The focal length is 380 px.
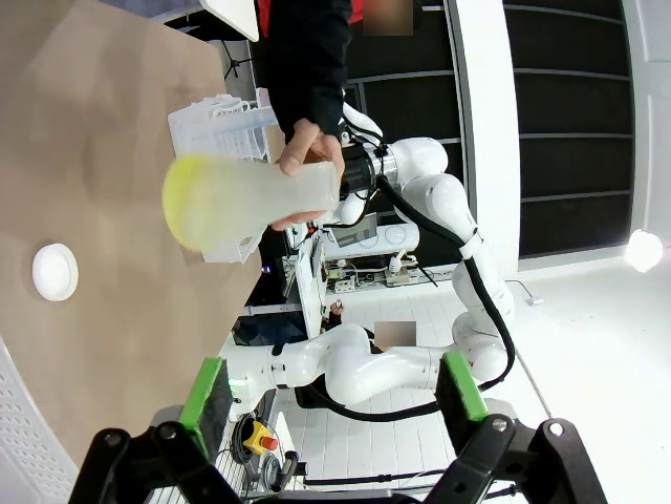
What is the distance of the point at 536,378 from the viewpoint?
3260 millimetres

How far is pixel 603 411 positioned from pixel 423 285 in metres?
3.012

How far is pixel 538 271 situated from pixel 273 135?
4620 millimetres

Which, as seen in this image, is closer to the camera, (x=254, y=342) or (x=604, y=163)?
(x=254, y=342)

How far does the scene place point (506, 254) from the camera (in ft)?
16.376

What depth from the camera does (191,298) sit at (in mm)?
585

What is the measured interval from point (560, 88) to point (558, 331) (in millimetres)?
2997

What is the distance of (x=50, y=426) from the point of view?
0.247m

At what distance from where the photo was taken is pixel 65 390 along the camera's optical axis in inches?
10.97

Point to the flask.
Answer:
[263,201]

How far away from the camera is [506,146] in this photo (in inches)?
169.70

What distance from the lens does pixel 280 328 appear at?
2.587 metres

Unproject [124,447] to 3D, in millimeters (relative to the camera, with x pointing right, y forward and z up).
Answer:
(-57, 83, -51)

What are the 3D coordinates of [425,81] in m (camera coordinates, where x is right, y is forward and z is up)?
(1.146, 4.314, 2.227)

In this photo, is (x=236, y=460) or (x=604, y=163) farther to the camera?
(x=604, y=163)

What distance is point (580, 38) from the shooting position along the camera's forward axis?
3.508 m

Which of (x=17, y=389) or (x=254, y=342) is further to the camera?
(x=254, y=342)

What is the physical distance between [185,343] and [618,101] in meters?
5.673
